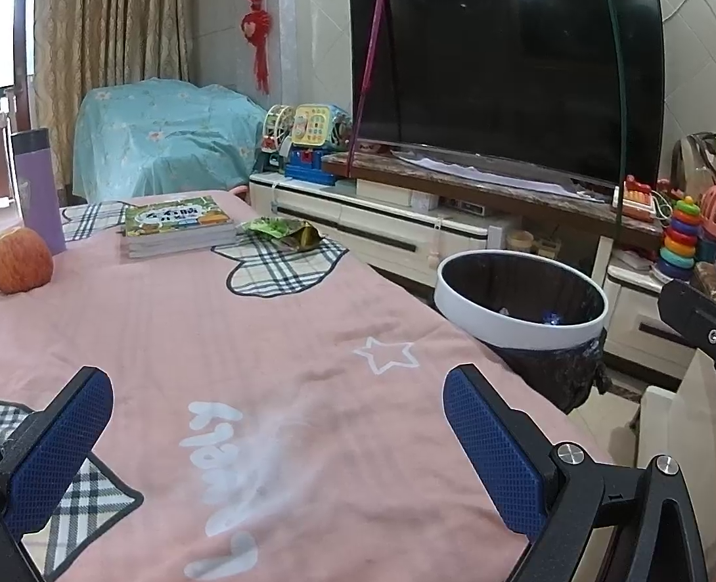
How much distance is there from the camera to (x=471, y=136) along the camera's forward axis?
1342 mm

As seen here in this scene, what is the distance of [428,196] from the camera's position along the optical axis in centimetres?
138.8

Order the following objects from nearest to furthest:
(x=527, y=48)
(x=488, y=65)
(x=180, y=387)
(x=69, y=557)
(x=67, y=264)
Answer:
(x=69, y=557) < (x=180, y=387) < (x=67, y=264) < (x=527, y=48) < (x=488, y=65)

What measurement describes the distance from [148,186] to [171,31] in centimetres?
143.6

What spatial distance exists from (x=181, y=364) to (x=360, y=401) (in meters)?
0.149

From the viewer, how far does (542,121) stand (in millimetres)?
1167

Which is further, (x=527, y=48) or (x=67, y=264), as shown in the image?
(x=527, y=48)

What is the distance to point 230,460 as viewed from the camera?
229 millimetres

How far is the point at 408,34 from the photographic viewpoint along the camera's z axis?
4.272 feet

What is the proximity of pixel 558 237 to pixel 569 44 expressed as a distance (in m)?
0.644

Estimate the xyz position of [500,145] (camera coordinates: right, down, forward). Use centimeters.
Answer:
(51.4, -48.4, 129.2)

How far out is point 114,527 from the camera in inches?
6.53

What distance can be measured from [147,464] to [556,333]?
0.332m

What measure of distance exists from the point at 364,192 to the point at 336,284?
43.58 inches

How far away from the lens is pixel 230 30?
2.026 metres

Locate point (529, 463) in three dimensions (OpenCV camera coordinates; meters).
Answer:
(0.038, 0.036, 0.075)

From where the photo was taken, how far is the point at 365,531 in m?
0.194

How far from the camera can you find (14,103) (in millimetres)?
1586

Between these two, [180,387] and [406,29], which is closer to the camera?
[180,387]

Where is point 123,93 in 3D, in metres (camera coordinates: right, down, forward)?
(-1.281, -1.112, 1.805)

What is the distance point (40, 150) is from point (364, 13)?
4.522ft

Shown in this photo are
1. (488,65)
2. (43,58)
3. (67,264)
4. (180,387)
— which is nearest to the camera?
(180,387)
